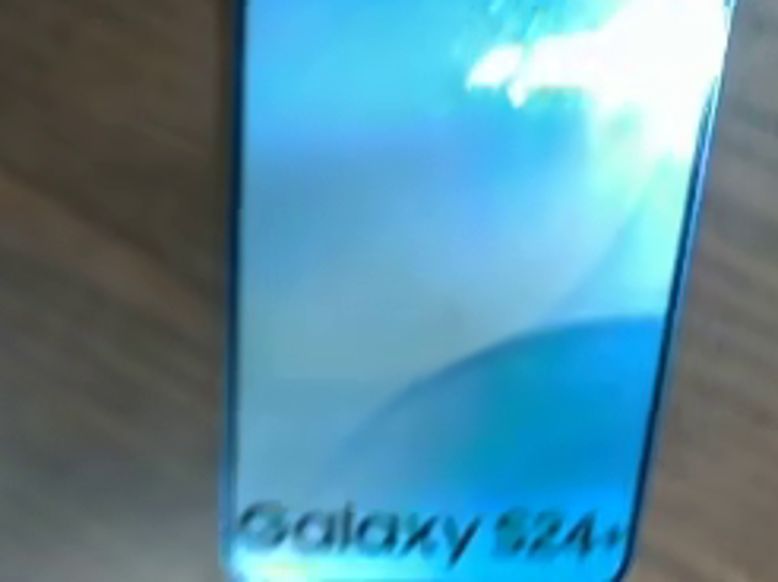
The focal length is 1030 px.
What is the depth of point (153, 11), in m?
0.155
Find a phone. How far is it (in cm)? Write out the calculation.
Pixel: (469, 185)
Opposite edges: (229, 193), (700, 203)
Apparent span = sqrt((700 - 229)**2 + (203 - 193)**2) = 471 px
True span ~ 7.6 cm
Distance from the camera = focal length * true span / apparent span = 1030 * 7.6 / 471 = 16.6 cm
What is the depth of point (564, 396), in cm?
17.9
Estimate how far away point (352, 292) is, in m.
0.167
